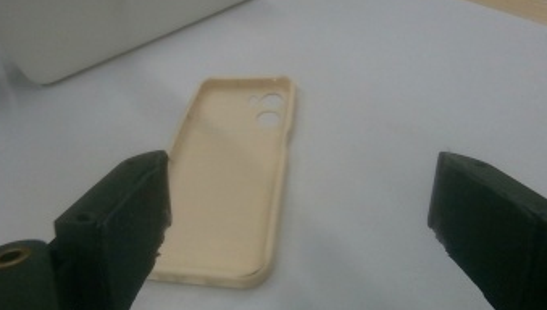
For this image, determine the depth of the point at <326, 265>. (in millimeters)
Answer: Approx. 186 mm.
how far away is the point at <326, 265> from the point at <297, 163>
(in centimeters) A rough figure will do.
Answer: Approx. 7 cm.
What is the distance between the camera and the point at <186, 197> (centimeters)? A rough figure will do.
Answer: Approx. 22 cm.
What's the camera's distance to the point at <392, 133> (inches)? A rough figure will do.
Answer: Approx. 10 in.
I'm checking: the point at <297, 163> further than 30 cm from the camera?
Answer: Nope.
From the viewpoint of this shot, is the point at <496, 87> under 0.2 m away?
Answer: Nope.
